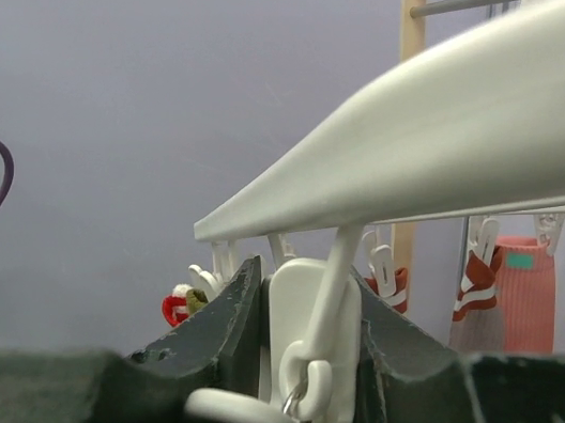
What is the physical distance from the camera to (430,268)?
0.798 m

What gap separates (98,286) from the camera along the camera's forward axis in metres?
0.779

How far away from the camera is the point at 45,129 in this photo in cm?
69.4

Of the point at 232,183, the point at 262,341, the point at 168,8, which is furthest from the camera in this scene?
the point at 232,183

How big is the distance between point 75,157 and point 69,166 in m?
0.017

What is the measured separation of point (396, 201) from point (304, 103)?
65.6cm

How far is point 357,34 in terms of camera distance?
67.3cm

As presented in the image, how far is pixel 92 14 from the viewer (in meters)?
0.649

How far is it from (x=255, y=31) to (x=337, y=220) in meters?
0.643

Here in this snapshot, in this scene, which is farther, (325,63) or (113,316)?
(113,316)

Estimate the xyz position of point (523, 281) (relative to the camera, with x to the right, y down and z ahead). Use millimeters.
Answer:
(203, 59, 378)

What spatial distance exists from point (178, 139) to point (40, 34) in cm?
23.1

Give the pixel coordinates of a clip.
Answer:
(311, 318)

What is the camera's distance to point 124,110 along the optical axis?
691 mm

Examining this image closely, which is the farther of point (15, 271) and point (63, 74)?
point (15, 271)

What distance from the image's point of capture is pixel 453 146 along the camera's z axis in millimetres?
54

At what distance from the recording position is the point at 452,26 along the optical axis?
66.9 centimetres

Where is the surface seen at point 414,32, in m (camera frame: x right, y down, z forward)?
(0.136, -0.184, 0.468)
